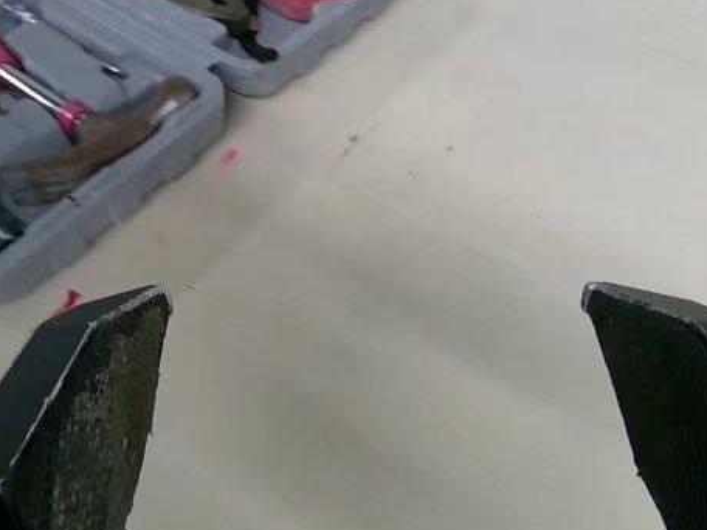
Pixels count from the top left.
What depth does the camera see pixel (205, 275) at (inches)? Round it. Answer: 8 inches
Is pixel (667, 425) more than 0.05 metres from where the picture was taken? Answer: yes
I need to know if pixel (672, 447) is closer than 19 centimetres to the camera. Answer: yes
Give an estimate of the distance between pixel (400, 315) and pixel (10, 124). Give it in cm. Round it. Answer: 16 centimetres
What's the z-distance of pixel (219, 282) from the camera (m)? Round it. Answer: 0.19 metres
